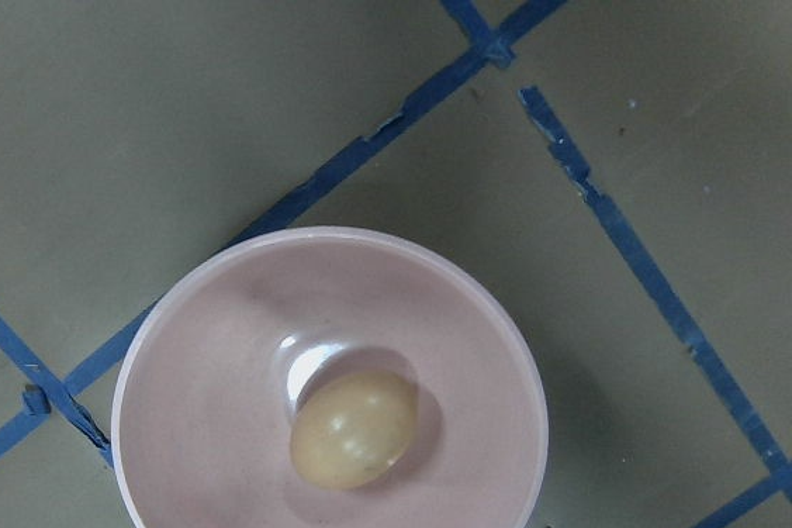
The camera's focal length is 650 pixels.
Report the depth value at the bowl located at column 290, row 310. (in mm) I'd estimate 271 millimetres.
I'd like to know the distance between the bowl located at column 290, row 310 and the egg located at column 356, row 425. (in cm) It comes to 6 centimetres.
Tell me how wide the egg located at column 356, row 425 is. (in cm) roughly 5 centimetres
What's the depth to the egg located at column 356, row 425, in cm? 25 centimetres.
